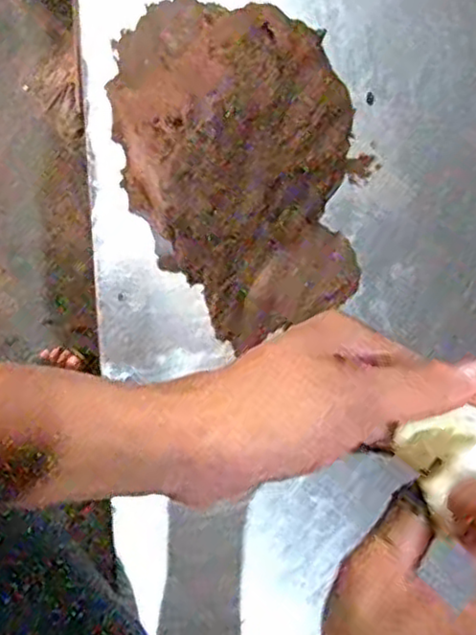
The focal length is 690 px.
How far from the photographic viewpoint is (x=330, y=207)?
2.158 feet

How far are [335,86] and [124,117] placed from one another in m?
0.205

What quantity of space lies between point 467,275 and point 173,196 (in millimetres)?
283

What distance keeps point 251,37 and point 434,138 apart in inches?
9.02

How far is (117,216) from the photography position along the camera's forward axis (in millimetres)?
620

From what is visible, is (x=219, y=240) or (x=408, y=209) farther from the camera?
(x=408, y=209)

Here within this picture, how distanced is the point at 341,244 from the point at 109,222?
8.48 inches

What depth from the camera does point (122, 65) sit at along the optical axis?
65.5 centimetres

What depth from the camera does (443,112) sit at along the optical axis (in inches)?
28.38

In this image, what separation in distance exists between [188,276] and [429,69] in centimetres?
35.5

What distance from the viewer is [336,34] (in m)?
0.709

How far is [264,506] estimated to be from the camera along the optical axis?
584mm

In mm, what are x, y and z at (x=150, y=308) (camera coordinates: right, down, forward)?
(-78, -9, 610)

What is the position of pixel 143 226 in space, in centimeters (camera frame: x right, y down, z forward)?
(-8.7, -8.4, 62.2)

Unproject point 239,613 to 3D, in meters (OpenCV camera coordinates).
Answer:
(-0.001, 0.224, 0.560)

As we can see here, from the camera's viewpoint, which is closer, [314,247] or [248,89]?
[248,89]

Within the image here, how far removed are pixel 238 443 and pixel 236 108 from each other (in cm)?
38.4

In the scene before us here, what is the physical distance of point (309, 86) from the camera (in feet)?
2.052

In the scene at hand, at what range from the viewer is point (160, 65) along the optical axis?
633 mm

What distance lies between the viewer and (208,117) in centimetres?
56.5

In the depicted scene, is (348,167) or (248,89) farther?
(348,167)
